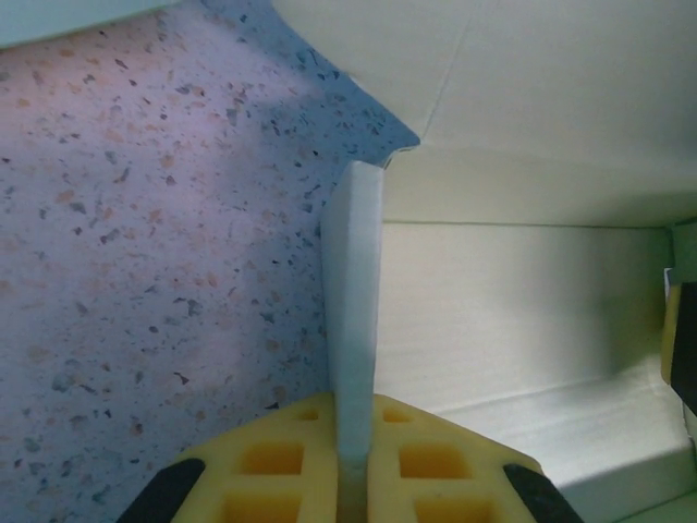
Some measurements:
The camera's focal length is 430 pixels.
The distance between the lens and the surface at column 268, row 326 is 4.0 inches.
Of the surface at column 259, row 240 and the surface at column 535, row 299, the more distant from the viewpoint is the surface at column 535, row 299.
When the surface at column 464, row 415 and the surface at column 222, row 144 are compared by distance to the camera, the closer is the surface at column 222, row 144.
